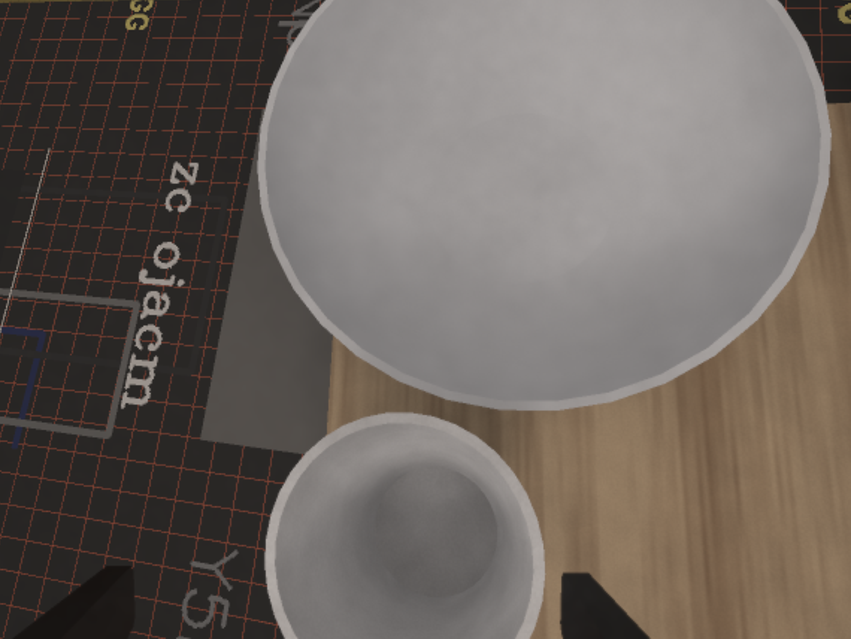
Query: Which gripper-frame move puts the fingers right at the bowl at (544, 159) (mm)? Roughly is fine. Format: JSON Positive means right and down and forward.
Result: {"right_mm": 77, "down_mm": -109, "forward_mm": 163}
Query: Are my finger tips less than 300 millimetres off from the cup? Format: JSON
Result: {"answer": true}
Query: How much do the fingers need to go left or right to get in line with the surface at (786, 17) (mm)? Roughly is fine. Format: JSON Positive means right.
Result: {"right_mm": 144}
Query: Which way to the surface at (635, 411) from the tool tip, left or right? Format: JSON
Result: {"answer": "right"}
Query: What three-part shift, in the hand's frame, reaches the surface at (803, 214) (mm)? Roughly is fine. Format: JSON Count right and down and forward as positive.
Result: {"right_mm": 141, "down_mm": -84, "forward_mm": 79}
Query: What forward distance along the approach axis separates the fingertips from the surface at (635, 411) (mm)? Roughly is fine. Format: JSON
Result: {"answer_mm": 123}
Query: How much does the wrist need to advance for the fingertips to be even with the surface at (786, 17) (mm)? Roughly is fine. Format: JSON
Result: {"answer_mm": 101}
